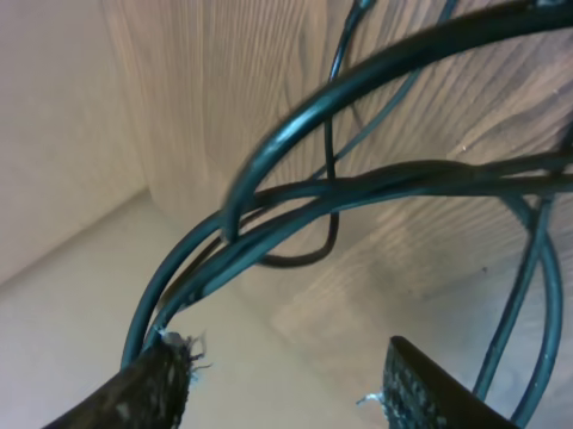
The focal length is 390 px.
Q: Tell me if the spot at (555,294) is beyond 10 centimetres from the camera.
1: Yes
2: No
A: 1: Yes
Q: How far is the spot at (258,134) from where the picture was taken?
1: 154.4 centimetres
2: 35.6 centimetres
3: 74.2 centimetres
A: 2: 35.6 centimetres
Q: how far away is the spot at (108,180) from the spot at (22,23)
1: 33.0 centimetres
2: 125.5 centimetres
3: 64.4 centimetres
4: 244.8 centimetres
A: 1: 33.0 centimetres
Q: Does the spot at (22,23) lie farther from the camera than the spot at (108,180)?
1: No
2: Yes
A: 1: No
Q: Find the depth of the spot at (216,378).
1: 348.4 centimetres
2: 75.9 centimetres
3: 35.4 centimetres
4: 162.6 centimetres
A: 2: 75.9 centimetres
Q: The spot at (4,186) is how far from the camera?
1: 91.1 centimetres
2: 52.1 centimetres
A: 2: 52.1 centimetres
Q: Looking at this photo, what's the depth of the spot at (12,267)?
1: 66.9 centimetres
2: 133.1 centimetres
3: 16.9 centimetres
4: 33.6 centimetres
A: 1: 66.9 centimetres
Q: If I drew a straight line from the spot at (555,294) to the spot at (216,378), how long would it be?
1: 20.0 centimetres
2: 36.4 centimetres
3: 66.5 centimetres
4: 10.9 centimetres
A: 3: 66.5 centimetres
